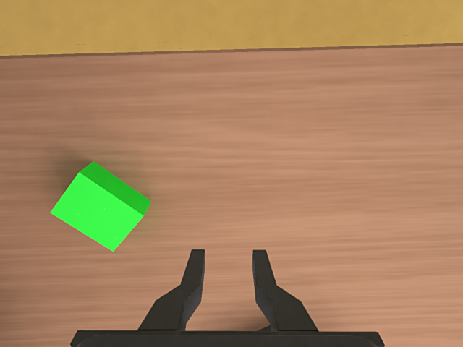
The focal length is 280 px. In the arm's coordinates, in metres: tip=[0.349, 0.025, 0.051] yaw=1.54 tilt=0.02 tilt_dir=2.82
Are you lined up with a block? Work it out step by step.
Block: pixel (101, 206)
Where the gripper would land: (228, 179)
Error right in the picture ≈ -0.100 m
Error up in the picture ≈ -0.013 m
Picture right, in the arm's axes = (cos(yaw), sin(yaw)) = (cos(1.54), sin(1.54)) = (0.031, 1.000)
Picture up, in the arm's axes = (-sin(yaw), cos(yaw)) = (-1.000, 0.031)
Move = error right × picture right + error up × picture up = -0.100 × (0.031, 1.000) + (-0.013) × (-1.000, 0.031) = (0.010, -0.100) m
Target = tip + move = (0.349, 0.025) + (0.010, -0.100) = (0.359, -0.075) m
Distance to move = √(0.010² + (-0.100)²) = 0.100 m
Lined up (within 0.02 m)? 0.100 ≥ 0.02, so no
